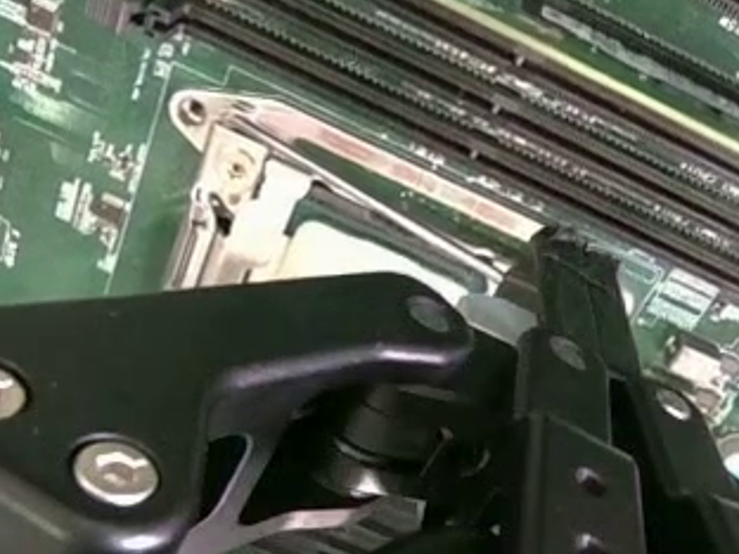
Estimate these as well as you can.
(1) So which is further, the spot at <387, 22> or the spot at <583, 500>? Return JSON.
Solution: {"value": "spot at <387, 22>"}
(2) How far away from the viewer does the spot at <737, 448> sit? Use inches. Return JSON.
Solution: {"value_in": 7.9}
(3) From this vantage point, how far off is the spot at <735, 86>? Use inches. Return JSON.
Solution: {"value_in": 6.7}
